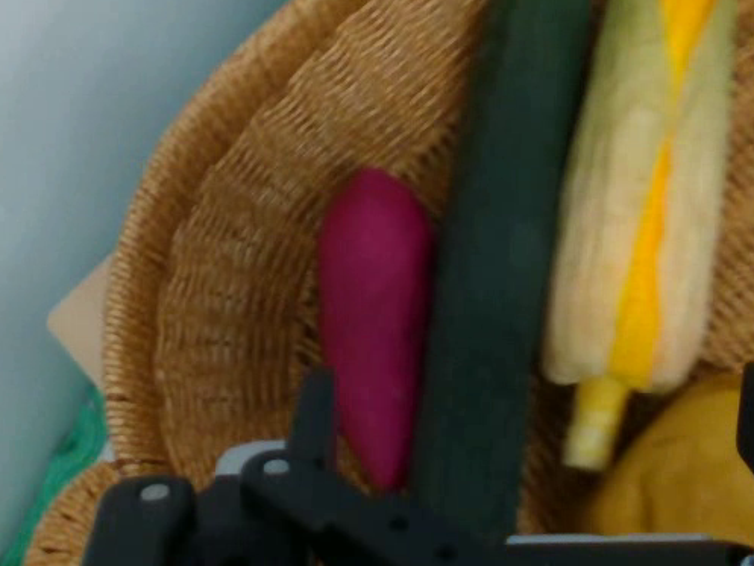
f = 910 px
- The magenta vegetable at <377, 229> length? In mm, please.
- about 104mm
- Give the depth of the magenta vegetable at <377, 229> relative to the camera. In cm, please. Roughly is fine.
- about 32cm
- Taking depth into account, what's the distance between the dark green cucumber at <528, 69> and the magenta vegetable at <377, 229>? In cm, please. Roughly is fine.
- about 8cm
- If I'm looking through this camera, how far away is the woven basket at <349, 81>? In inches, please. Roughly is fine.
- about 14in
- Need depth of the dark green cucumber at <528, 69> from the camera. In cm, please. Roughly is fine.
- about 33cm
